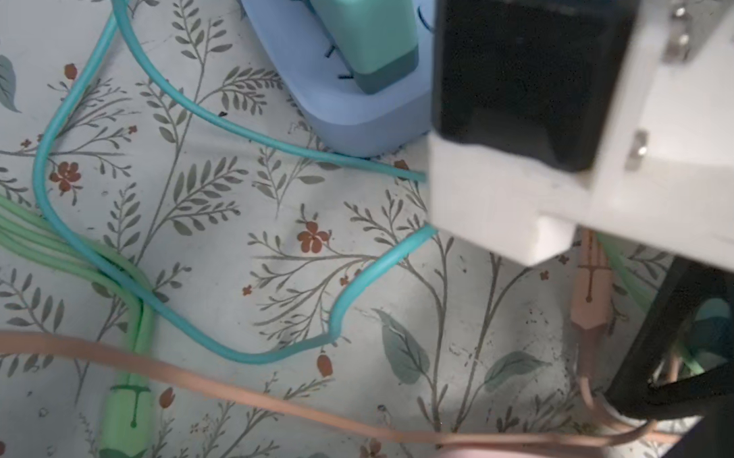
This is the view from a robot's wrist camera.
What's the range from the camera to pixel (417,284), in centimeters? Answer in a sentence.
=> Along the camera's viewing axis, pixel (417,284) is 19.1 centimeters out.
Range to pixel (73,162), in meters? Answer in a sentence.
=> From where the picture was taken, pixel (73,162) is about 0.242 meters away.
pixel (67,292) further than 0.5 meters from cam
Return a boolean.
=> false
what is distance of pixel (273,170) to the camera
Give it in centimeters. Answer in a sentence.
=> The range from the camera to pixel (273,170) is 22.1 centimeters.
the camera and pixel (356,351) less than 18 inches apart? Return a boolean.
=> true
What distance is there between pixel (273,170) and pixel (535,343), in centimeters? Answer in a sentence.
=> The distance separating pixel (273,170) and pixel (535,343) is roughly 13.5 centimeters.
